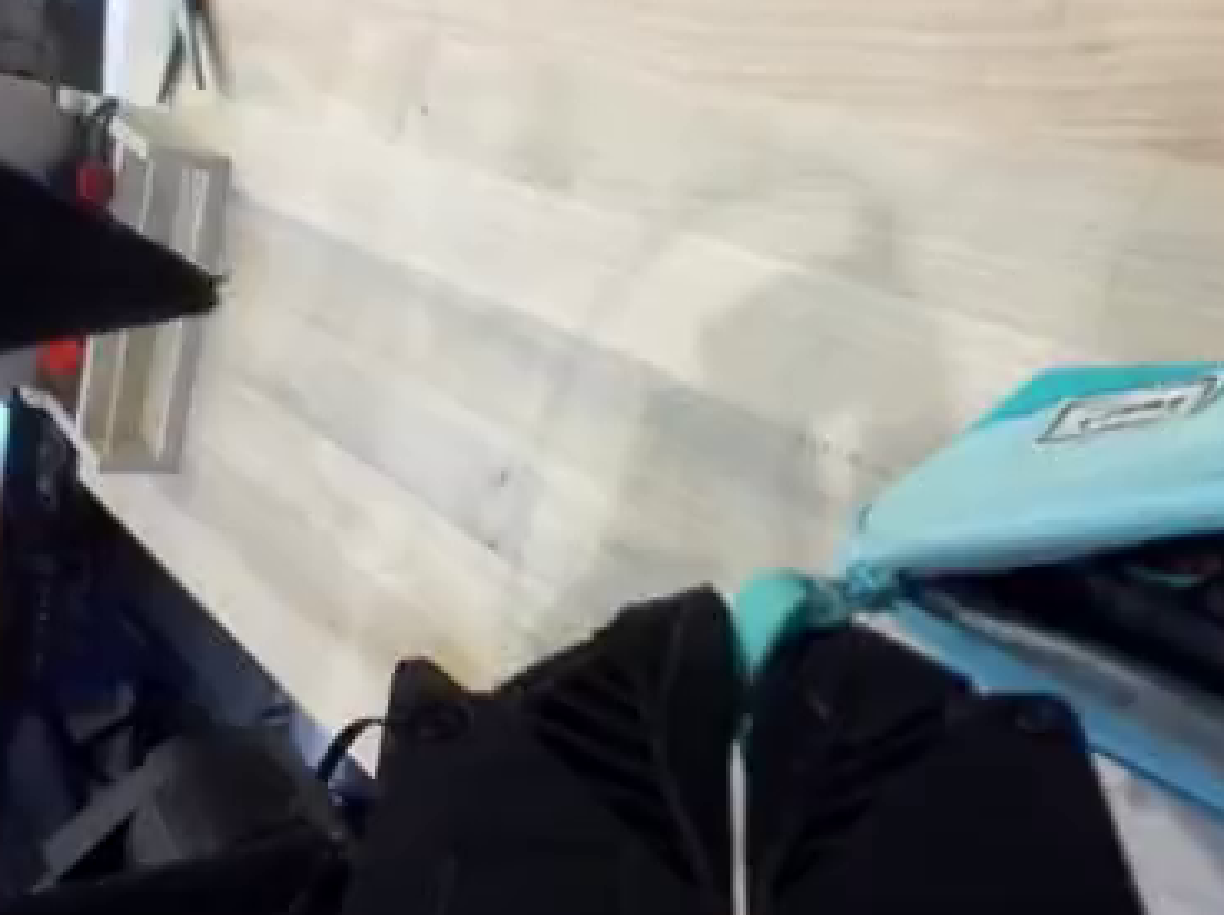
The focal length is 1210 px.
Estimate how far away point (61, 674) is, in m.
2.61
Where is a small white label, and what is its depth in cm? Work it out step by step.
Location: (1159, 402)
Edge pixels: (1049, 424), (1222, 390)
Apparent span = √((1222 − 1049)² + (424 − 390)²) = 176 px
Real span ≈ 3.0 cm
Distance = focal length × real span ÷ apparent span = 1210 × 3.0 ÷ 176 = 20.6 cm
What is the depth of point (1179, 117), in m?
0.27
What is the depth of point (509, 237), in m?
0.46
